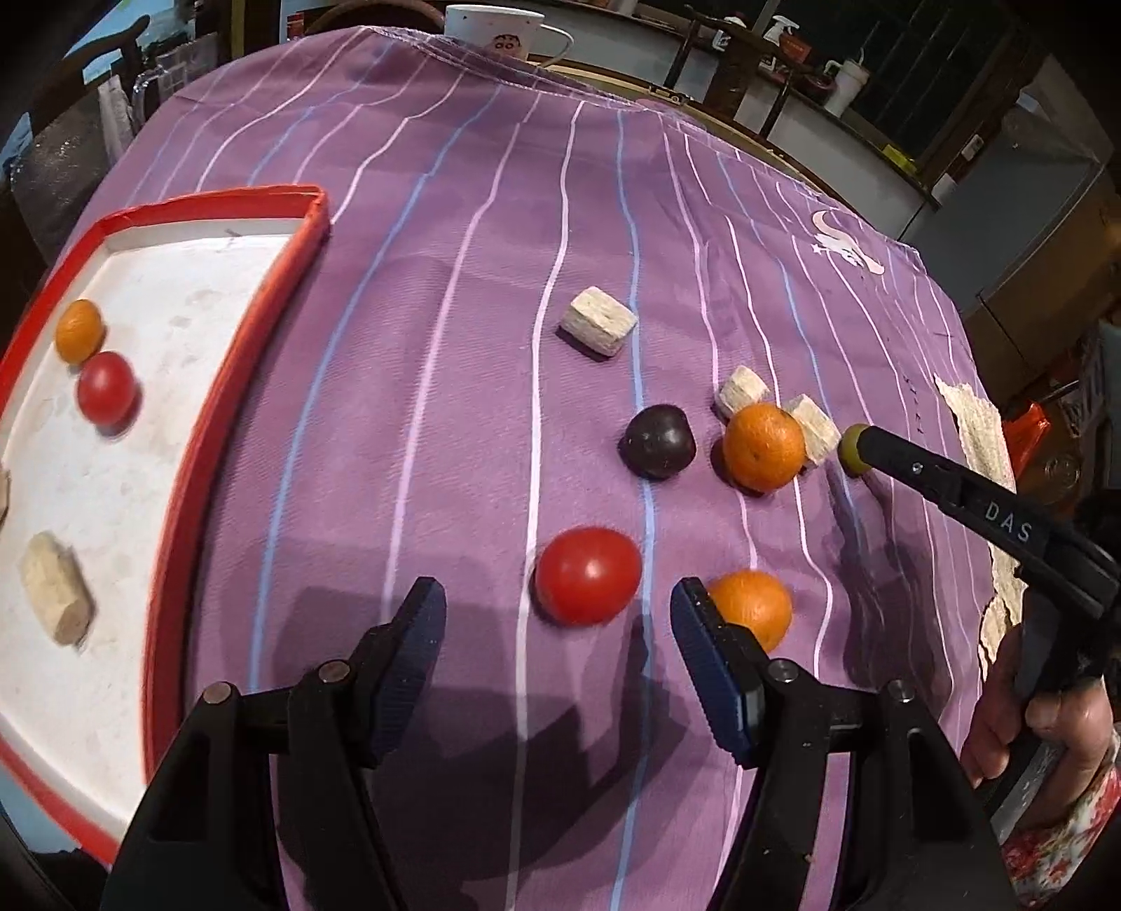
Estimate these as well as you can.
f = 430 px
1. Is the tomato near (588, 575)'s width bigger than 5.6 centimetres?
Nope
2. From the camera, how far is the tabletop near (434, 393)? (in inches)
6.1 inches
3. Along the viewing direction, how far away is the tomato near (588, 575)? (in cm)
11.7 centimetres
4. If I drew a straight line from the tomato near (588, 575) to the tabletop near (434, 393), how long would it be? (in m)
0.088 metres
